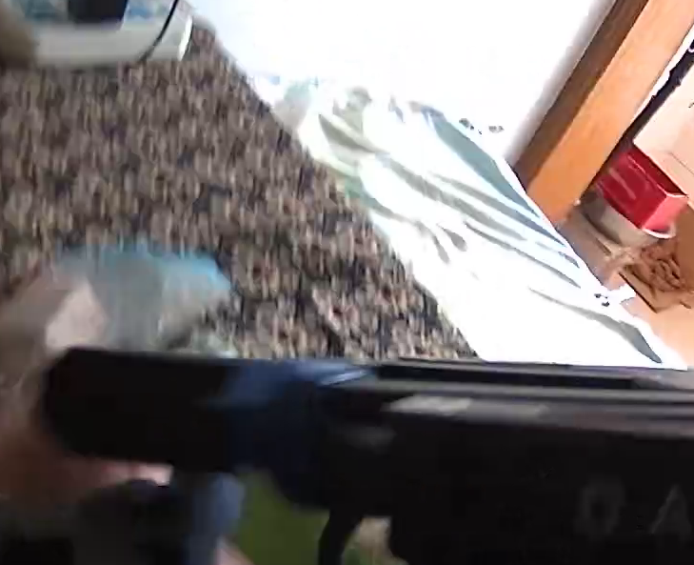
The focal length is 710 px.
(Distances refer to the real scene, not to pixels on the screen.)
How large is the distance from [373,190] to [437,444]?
2.441 ft

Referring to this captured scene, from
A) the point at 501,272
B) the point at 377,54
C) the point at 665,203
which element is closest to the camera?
the point at 501,272

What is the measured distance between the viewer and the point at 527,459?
6.5 centimetres

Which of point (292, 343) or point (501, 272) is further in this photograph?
point (501, 272)

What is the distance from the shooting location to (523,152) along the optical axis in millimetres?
1543

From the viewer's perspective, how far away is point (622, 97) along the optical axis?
1513 millimetres

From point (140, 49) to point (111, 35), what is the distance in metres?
0.04

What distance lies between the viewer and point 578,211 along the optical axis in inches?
78.31

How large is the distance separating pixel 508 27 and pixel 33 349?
1.11 metres

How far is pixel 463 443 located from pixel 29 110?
0.49 metres

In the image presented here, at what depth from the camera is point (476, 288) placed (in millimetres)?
755

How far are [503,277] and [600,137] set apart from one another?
0.99 meters

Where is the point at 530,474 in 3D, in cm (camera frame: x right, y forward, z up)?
(1.7, 6.4, -1.8)

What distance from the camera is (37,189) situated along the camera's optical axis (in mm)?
415

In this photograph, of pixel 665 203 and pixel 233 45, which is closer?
pixel 233 45

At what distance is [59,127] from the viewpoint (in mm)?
468

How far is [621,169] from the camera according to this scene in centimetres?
185.5

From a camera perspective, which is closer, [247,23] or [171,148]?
[171,148]

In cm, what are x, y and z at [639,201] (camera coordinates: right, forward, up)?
(81.2, 185.3, 22.5)

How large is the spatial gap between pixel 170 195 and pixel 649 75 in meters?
1.40

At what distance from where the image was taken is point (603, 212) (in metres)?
1.93

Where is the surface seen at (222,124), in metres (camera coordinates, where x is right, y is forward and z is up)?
(-0.099, 0.551, 0.126)

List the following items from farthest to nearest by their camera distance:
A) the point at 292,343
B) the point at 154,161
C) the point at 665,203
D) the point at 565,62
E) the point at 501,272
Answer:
the point at 665,203
the point at 565,62
the point at 501,272
the point at 154,161
the point at 292,343
